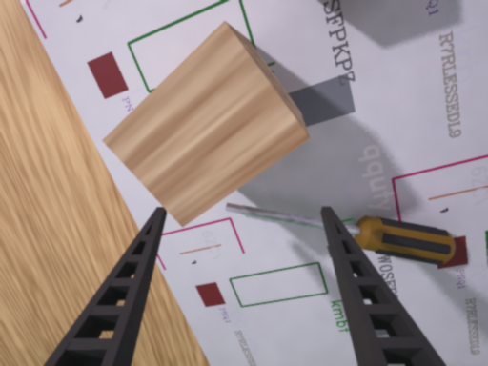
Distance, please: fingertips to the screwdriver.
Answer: 0.08 m
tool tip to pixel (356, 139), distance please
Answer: 0.08 m
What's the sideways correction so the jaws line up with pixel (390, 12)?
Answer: 0.07 m to the right
